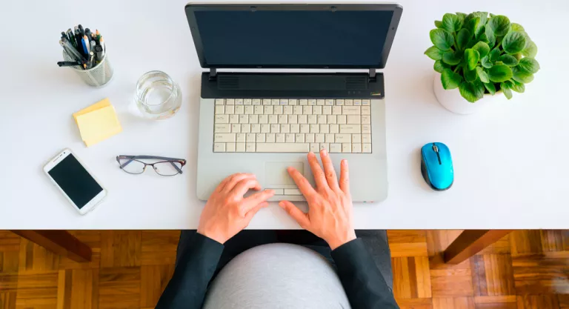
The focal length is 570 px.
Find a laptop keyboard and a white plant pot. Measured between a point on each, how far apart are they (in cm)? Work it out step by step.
Laptop keyboard: at (292, 125), depth ≈ 108.8 cm
White plant pot: at (460, 101), depth ≈ 108.3 cm
Offset across the image ≈ 32.0 cm
Depth offset = 108.8 - 108.3 = 0.5 cm
Straight-line distance = √(offset across the image² + depth offset²) = √(32.0² + 0.5²) = 32.0 cm
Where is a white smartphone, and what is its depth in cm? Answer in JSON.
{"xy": [75, 181], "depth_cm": 107.8}
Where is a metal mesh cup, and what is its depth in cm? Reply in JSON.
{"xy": [94, 72], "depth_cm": 107.5}
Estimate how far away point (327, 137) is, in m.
1.083
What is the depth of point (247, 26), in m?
1.001
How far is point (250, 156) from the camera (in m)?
1.078
